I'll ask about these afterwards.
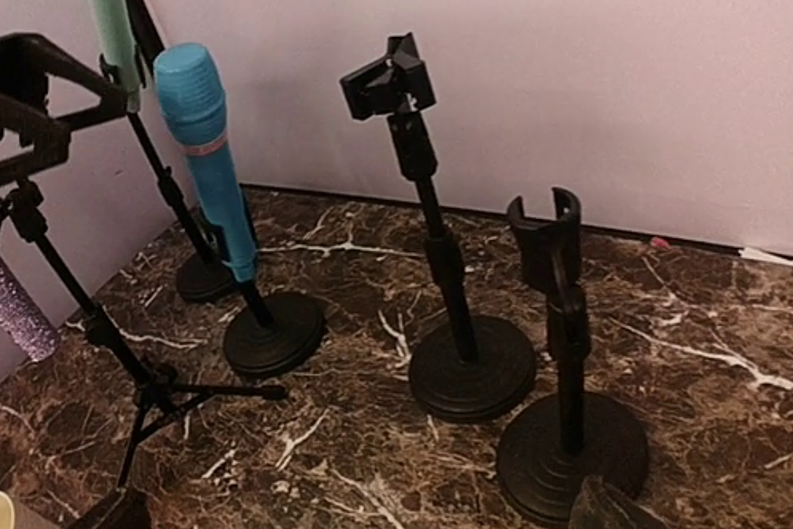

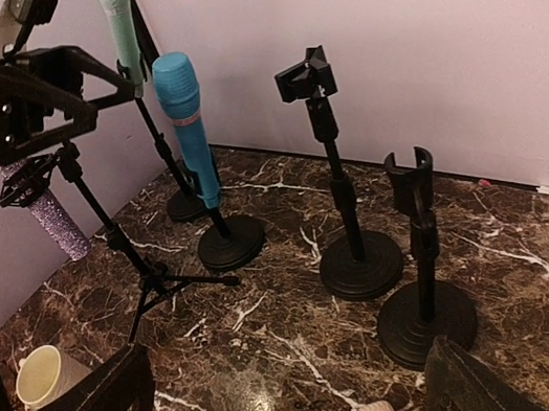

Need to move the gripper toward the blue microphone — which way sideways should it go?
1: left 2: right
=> 1
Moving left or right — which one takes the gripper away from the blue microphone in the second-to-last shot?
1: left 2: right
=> 2
